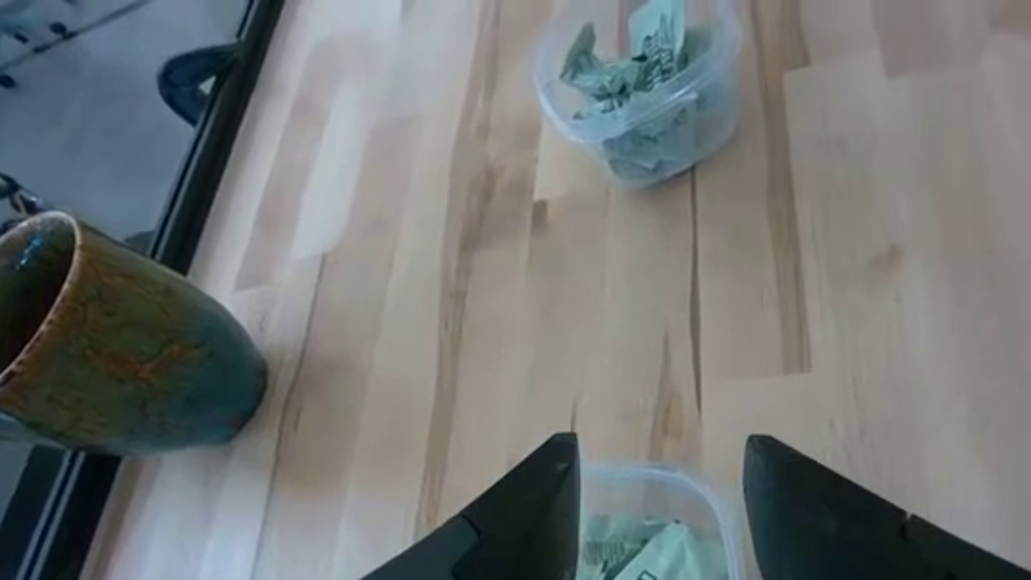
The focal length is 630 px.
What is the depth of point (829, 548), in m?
0.07
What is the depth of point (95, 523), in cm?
35.3
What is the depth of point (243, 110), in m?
0.48
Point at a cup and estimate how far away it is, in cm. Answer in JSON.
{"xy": [124, 363], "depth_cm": 26.6}
